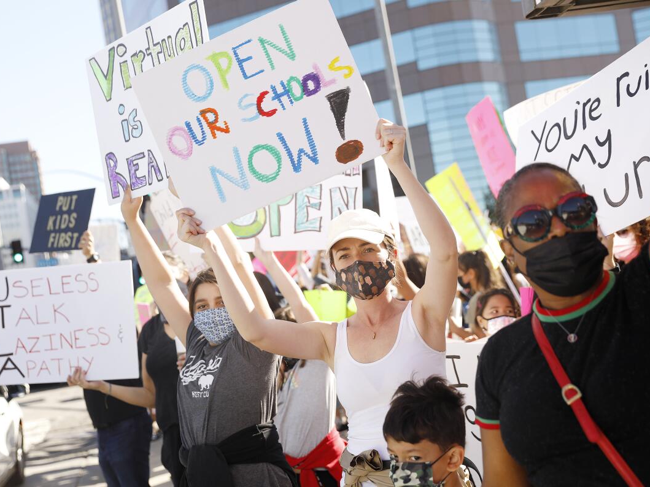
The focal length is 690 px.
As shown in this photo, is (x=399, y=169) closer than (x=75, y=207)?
Yes

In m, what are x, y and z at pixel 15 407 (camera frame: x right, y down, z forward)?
(-3.91, 2.08, 8.68)

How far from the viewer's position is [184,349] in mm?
4965

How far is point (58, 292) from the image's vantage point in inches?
188

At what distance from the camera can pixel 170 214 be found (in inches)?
255

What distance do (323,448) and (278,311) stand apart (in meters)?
0.81

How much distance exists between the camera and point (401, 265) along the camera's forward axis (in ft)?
10.2

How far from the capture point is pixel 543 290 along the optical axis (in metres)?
1.72

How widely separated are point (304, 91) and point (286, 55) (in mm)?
165

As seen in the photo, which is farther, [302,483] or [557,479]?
[302,483]

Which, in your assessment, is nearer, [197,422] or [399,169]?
[399,169]

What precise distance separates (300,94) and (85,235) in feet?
11.5

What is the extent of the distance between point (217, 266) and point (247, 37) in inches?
37.5

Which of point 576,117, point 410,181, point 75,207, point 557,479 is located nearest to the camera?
point 557,479

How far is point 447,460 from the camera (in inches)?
87.6

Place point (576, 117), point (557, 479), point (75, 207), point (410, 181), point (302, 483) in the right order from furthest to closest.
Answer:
1. point (75, 207)
2. point (302, 483)
3. point (576, 117)
4. point (410, 181)
5. point (557, 479)

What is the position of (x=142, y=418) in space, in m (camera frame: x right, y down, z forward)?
(-1.29, 1.23, 4.83)

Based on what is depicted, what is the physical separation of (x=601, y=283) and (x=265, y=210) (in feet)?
11.4

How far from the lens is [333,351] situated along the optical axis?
2.79 meters

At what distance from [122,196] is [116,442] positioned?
69.0 inches

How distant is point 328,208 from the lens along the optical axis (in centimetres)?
508

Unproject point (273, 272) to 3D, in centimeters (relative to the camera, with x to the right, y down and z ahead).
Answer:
(-29, 16, 388)

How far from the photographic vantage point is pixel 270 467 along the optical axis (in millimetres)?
3102
